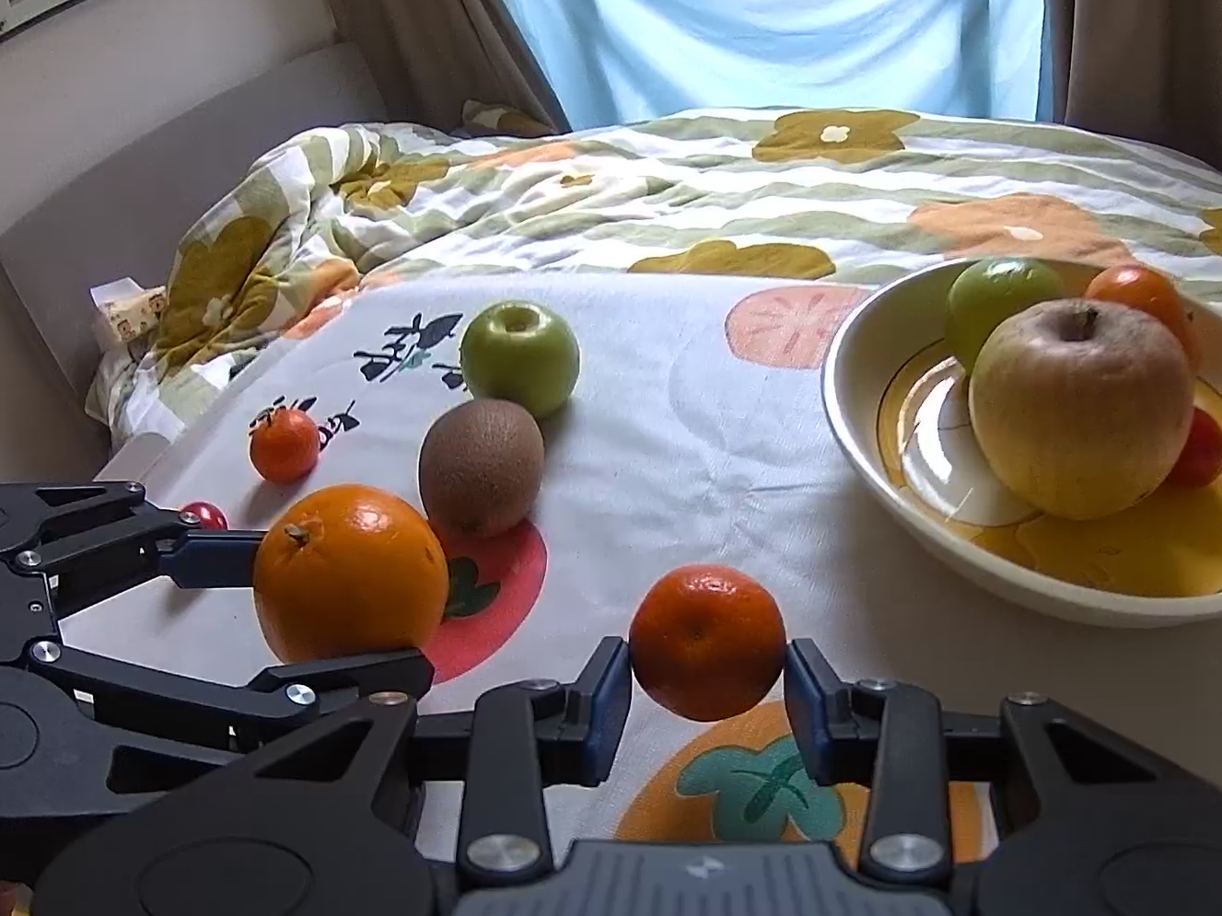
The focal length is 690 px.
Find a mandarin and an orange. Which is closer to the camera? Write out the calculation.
Mandarin: at (705, 642), depth ~ 13.0 cm
Orange: at (352, 572), depth ~ 15.9 cm
Depths: 13.0 < 15.9
Closer: mandarin
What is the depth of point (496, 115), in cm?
153.8
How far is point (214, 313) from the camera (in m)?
0.89
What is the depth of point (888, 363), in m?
0.27
